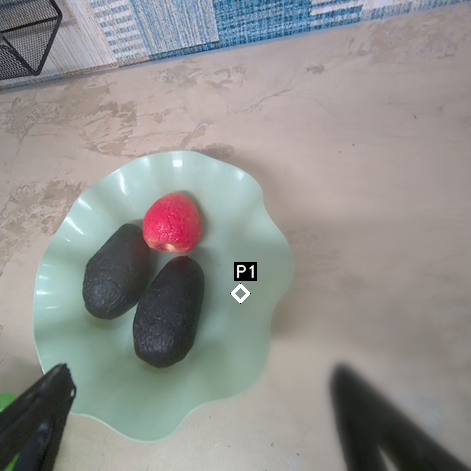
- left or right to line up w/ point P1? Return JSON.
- {"answer": "right"}
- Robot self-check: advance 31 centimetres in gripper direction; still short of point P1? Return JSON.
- {"answer": false}
